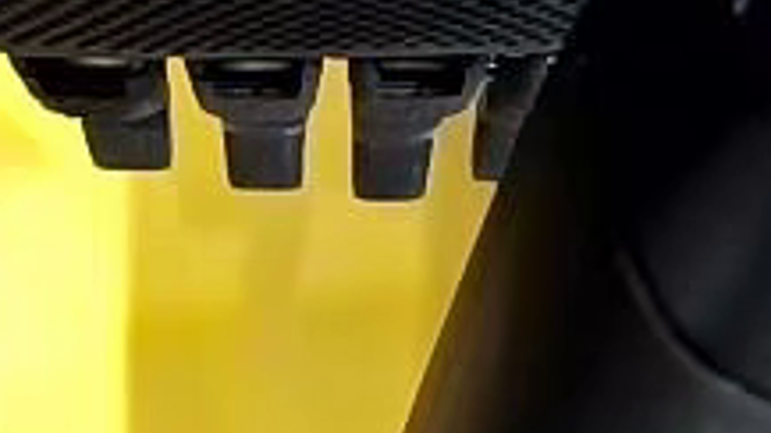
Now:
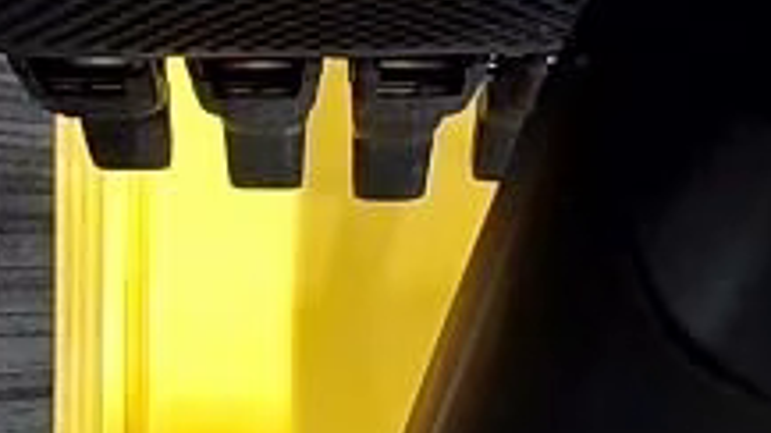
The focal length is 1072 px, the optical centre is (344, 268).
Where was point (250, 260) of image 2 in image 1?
[79, 293]
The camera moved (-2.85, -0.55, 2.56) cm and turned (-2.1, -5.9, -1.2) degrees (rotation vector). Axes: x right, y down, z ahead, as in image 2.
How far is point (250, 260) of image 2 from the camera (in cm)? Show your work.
In image 1: (79, 293)
Lens distortion: small
Corrected for the turn = (79, 293) rotated by (2.1, 5.9, 1.2) degrees = (194, 249)
Parallax in x = 194 - 250 = -56 px
Pixels from centre = 194 - 344 = -150 px
Depth = (focal length * move right - pixels from centre * move ahead) / parallax = (1072 * (-2.85) - (-150) * 2.56) / (-56) = (-3055.2 - (-384)) / (-56) = -2671.2 / (-56) = 47.7 cm
